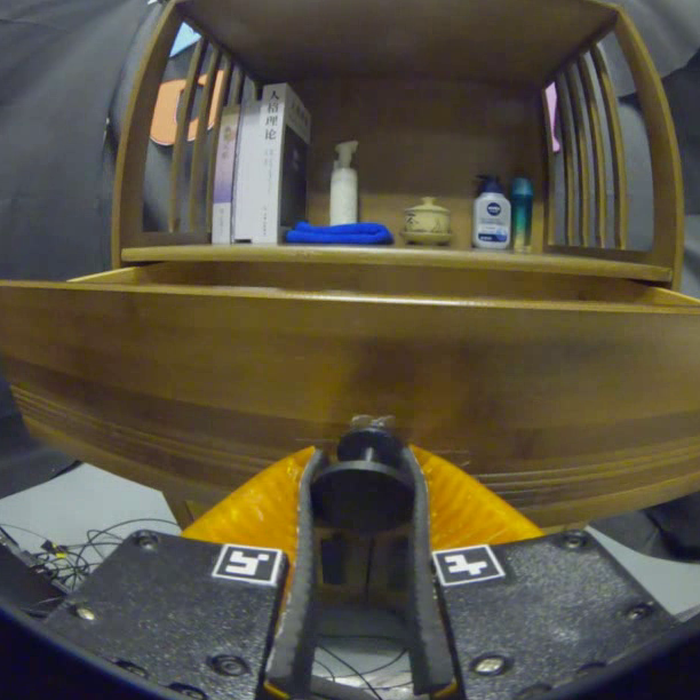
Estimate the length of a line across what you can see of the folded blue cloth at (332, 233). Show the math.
Physical size ≈ 14.0 cm
Endpoints: (287, 233), (391, 233)
Size in the image = 391 - 287 = 104 px
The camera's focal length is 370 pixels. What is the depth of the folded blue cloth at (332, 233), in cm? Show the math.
Depth = focal length * physical size / size in the image = 370 * 14.0 / 104 = 49.8 cm
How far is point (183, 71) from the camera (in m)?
0.905
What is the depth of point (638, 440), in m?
0.135
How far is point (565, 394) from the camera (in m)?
0.134
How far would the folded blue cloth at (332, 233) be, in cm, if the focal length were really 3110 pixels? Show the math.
Depth = focal length * physical size / size in the image = 3110 * 14.0 / 104 = 418.7 cm
